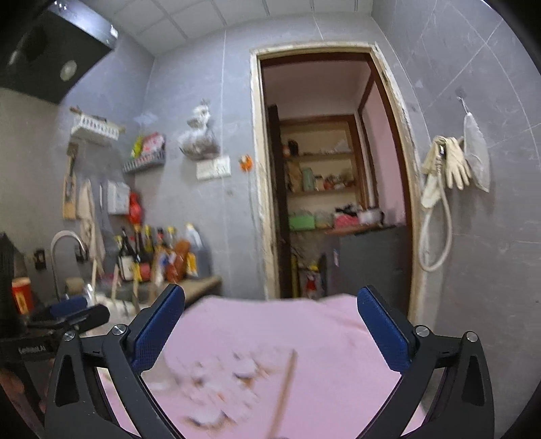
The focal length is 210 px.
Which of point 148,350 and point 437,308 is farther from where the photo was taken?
point 437,308

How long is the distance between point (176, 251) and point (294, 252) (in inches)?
59.80

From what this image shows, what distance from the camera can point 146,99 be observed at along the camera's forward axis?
3.365 ft

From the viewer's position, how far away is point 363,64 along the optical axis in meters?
1.241

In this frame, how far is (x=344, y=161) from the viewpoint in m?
2.106

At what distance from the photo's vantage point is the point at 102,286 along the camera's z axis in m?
0.679

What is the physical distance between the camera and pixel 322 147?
214.2 centimetres

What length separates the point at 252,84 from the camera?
89.2 centimetres

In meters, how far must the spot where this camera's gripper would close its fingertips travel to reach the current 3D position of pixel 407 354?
0.092

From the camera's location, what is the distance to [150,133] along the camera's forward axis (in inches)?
39.74

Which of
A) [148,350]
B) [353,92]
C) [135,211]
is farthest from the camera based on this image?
[353,92]

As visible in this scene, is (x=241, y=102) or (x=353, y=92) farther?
(x=353, y=92)

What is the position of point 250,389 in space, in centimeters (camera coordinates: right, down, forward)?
(-2.5, 23.3, 22.7)

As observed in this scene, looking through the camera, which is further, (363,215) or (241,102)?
(363,215)

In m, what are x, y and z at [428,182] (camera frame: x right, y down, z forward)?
(0.663, -0.180, 0.657)

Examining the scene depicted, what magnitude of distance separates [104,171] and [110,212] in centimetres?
22.3

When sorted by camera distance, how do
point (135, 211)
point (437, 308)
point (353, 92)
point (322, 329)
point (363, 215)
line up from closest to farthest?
point (322, 329), point (437, 308), point (135, 211), point (363, 215), point (353, 92)

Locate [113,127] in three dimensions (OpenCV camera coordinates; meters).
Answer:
(-0.747, -0.472, 0.711)

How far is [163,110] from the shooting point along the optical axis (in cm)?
99.1

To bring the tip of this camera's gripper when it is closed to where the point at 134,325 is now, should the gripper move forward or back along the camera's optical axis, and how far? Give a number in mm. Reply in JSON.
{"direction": "back", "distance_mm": 60}

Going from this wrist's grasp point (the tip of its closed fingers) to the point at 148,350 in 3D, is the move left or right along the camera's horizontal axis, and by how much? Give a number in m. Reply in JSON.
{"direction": "left", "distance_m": 0.051}

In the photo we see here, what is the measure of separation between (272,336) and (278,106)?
7.535 ft

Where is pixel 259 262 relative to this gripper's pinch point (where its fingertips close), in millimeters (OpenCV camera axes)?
(-40, 126, 771)

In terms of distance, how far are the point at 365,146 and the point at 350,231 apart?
3.832ft

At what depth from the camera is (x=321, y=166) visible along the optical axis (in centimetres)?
215.3

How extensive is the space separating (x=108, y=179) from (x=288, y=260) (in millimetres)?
1364

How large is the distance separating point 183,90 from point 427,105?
1.316m
